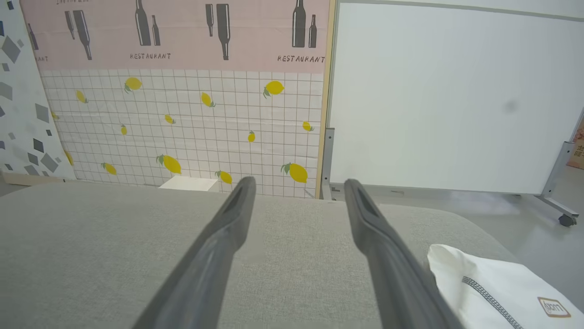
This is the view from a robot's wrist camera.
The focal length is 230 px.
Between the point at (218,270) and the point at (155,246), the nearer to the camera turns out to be the point at (218,270).
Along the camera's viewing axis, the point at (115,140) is 40 inches out.
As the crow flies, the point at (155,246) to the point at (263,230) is 6 inches.
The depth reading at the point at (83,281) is 11 inches.
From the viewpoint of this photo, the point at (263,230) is 15 inches away.
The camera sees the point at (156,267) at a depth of 12 inches.
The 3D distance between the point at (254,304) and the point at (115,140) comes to 44 inches.
